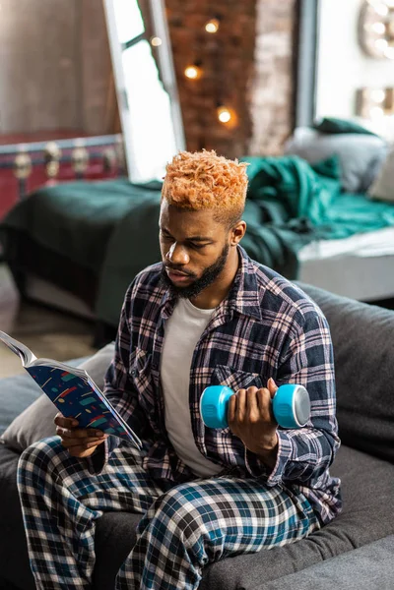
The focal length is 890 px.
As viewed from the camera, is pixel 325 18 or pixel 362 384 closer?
pixel 362 384

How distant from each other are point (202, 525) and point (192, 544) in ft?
0.13

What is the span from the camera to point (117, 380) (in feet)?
6.66

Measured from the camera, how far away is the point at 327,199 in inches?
190

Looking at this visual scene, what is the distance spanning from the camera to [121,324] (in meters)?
2.05

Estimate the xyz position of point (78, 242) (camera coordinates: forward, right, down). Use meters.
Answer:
(4.65, -0.62, -0.28)

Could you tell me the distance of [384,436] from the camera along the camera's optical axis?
2186 mm

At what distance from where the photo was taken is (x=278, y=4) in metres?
6.84

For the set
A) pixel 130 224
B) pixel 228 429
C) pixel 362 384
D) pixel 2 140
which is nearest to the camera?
pixel 228 429

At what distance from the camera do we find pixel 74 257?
468cm

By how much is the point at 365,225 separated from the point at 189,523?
10.5 ft

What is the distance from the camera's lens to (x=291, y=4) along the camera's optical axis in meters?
6.89

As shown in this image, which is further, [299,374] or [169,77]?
[169,77]

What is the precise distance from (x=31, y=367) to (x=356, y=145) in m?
4.48

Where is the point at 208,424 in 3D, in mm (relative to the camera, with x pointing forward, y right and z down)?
(1533, 19, 223)

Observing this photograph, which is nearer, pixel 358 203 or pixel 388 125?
pixel 358 203

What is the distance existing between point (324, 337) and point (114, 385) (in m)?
0.53

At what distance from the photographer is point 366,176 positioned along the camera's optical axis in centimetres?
572

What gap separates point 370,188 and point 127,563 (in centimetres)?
418

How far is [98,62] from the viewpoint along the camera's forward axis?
6996mm

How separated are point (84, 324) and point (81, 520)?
10.0 feet

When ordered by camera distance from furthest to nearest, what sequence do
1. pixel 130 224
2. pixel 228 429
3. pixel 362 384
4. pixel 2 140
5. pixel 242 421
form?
pixel 2 140
pixel 130 224
pixel 362 384
pixel 228 429
pixel 242 421

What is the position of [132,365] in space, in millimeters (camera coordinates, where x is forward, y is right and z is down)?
(1973, -143, 156)
